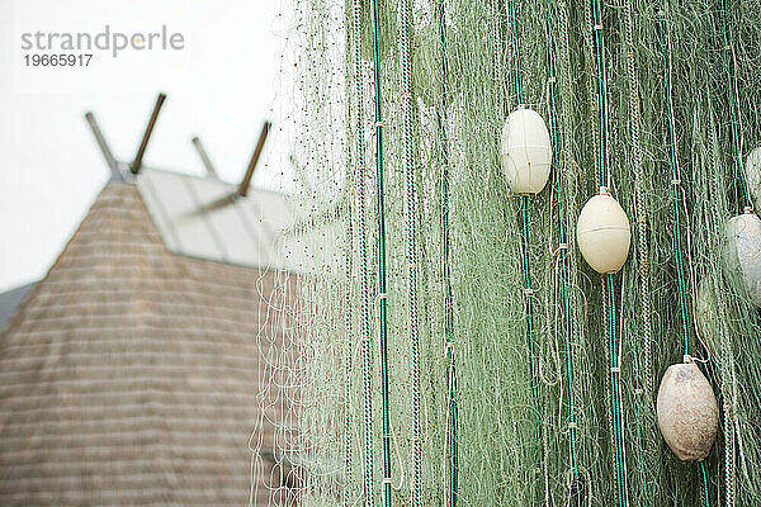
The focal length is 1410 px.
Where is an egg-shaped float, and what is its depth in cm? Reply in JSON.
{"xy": [688, 412], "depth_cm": 184.2}
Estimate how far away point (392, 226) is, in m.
2.044
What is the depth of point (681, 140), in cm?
199.3
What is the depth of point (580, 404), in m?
1.953
